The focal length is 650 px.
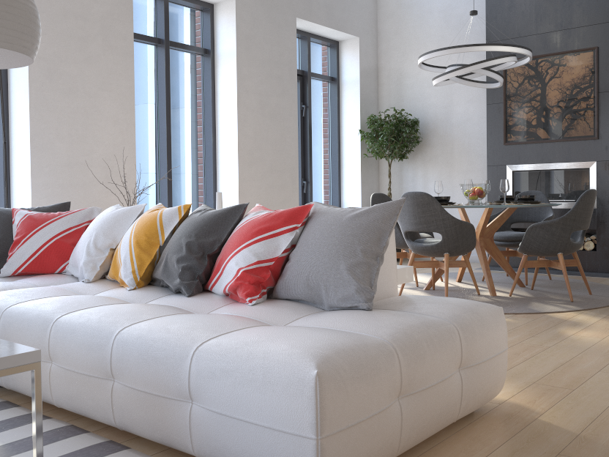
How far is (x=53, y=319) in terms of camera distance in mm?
2571

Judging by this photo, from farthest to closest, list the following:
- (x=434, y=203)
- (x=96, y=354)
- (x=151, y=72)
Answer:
1. (x=151, y=72)
2. (x=434, y=203)
3. (x=96, y=354)

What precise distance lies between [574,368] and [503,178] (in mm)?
4696

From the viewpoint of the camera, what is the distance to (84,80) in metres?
5.57

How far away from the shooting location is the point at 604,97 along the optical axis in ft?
22.4

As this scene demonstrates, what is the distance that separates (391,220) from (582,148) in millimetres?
5283

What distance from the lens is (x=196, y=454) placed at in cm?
203

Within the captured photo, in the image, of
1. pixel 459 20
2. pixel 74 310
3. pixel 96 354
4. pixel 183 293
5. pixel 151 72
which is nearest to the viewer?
pixel 96 354

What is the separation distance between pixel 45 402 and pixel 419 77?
6.93m

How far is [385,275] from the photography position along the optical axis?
2864 mm

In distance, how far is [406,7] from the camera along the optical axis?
8678mm

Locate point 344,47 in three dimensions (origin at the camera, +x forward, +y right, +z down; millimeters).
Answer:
(8821, 547, -2483)

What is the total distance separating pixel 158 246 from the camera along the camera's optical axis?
318 centimetres

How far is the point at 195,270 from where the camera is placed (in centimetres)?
290

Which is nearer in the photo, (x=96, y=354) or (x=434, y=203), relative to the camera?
(x=96, y=354)

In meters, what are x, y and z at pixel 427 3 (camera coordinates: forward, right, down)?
(8.48, 1.62, -2.98)

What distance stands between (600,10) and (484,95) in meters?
1.67

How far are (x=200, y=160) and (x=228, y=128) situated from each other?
48 cm

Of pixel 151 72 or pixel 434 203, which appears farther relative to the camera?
pixel 151 72

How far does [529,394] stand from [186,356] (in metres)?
1.57

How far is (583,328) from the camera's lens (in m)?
4.12

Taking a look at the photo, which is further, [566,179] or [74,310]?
[566,179]

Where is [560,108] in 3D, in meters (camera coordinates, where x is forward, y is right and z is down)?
(7.12, 2.84, -1.33)
